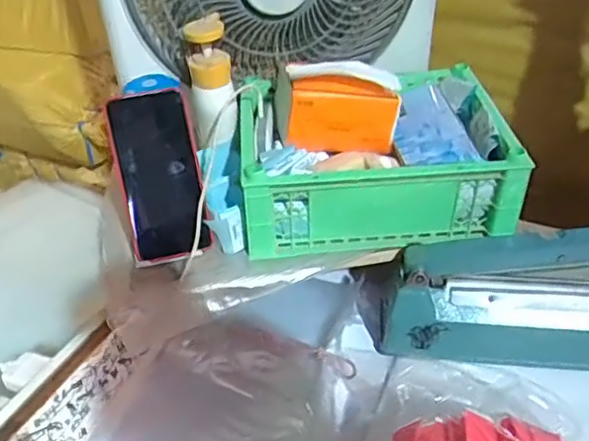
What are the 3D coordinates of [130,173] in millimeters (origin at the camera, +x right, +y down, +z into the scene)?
(-161, -46, 581)

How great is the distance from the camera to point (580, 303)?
60.9 cm

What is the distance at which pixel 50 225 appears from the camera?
970mm

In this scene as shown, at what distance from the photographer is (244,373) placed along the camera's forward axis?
63.2cm

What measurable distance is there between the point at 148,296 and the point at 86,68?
645 mm

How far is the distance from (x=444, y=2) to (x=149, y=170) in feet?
2.297

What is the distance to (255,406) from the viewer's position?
0.605m

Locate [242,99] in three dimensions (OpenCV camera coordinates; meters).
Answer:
(-0.061, -0.141, 0.690)

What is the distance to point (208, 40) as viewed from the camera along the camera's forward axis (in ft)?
2.109

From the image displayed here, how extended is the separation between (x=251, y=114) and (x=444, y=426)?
1.275ft

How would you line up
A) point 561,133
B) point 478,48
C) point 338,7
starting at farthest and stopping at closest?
point 561,133 > point 478,48 > point 338,7

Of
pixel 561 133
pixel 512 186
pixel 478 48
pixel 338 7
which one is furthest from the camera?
pixel 561 133

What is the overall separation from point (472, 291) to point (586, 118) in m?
0.528

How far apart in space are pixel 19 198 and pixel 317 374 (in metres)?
0.697

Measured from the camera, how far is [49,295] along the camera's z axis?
0.870 m

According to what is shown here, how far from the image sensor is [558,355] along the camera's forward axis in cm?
62.0

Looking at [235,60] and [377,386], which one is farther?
[235,60]

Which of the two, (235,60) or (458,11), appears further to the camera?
(458,11)

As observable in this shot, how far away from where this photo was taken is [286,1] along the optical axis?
665 mm

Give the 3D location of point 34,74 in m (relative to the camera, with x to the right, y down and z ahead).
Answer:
(-0.494, -0.277, 1.122)

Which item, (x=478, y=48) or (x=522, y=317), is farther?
(x=478, y=48)

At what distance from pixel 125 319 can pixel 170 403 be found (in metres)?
0.102

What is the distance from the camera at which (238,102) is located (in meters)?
0.682
